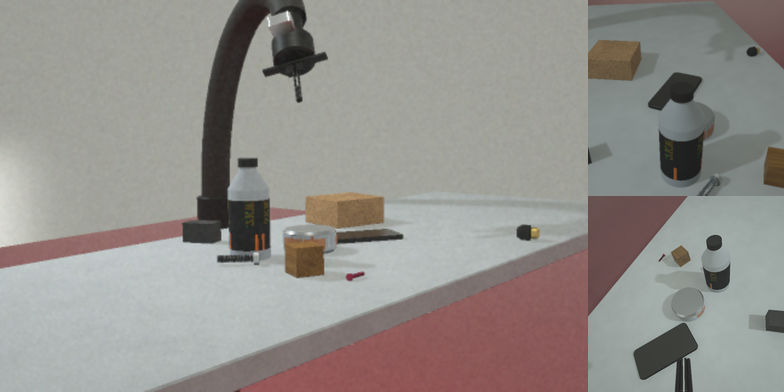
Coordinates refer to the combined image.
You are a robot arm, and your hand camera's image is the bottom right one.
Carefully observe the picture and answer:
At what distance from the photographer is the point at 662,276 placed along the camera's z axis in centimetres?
48.4

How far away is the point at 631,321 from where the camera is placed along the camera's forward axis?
1.397 ft

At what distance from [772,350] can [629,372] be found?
320 mm

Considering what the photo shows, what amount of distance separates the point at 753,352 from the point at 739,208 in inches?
19.61

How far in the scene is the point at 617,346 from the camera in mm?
397

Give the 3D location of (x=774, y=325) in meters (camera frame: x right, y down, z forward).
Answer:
(0.172, 0.062, 0.308)

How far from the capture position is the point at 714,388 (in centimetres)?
30.5

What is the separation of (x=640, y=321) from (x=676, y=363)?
6.02 inches

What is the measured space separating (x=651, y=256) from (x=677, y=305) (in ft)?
0.835

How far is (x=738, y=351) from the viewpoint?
0.329 meters

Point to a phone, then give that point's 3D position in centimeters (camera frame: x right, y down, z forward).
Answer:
(664, 350), at (-5.1, 13.4, 35.5)

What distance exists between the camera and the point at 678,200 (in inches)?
82.35

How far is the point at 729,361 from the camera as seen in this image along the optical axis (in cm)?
32.3

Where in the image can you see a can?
(688, 304)

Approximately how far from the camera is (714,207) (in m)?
0.600

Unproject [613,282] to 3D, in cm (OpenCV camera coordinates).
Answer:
(-76.9, -11.9, 158.4)

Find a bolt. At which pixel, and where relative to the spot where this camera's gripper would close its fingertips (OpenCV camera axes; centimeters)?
[662, 257], offset (-8.1, -17.9, 40.1)

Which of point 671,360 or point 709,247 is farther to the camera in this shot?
point 671,360

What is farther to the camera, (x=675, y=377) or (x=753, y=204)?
(x=753, y=204)

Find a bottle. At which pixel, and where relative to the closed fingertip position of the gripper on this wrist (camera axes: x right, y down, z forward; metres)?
(716, 264), offset (0.064, -0.114, 0.201)
